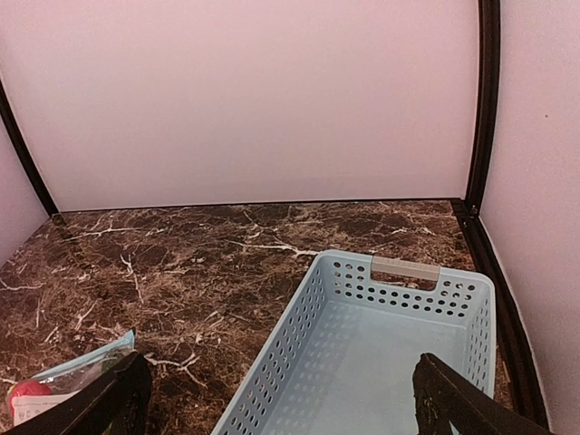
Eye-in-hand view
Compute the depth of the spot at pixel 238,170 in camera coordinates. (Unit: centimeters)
Its depth is about 64.1 cm.

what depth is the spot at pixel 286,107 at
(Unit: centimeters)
About 54.3 cm.

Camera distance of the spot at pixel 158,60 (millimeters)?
Roughly 525 mm.

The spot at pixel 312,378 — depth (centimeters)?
Roughly 31.7 cm.

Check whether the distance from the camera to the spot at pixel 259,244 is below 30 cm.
No

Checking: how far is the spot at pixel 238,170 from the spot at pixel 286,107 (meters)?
Roughly 0.174 m in a straight line.

